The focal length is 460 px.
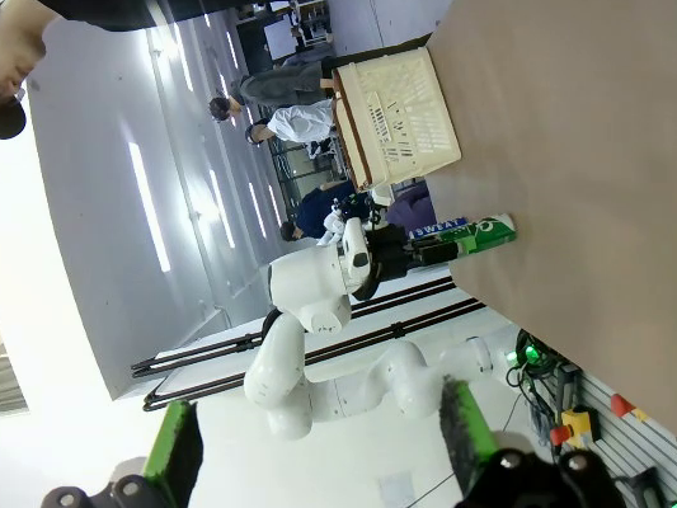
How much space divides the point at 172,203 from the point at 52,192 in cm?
160.4

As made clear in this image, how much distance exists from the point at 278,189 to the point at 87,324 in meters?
4.55

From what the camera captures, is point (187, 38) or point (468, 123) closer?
point (468, 123)

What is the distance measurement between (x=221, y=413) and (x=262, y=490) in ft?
1.44

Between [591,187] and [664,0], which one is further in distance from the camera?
[591,187]

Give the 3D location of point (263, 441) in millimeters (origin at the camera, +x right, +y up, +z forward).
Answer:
(-335, -841, 1907)

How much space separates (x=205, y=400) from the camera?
1882mm

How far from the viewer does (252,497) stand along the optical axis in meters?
1.92

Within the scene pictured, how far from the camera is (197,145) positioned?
4834mm

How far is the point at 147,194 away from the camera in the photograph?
11.339 ft

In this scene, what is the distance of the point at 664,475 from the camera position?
555 millimetres

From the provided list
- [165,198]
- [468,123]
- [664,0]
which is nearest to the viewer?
[664,0]

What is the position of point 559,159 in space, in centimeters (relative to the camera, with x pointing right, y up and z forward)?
(28.5, 12.4, 53.2)

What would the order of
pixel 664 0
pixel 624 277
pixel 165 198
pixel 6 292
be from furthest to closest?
pixel 165 198
pixel 6 292
pixel 624 277
pixel 664 0

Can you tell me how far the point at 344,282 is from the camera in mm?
731

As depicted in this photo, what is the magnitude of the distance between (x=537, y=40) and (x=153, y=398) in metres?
2.09

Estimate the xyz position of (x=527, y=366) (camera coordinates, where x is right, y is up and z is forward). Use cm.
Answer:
(47.4, -27.6, 104.5)

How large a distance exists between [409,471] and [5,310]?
244.6 centimetres

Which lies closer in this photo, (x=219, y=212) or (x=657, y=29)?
(x=657, y=29)

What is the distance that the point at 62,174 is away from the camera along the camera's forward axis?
2.38 meters

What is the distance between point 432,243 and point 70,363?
2.37 meters

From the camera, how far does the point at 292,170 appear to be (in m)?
6.59

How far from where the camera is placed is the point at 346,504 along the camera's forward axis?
1.94 meters
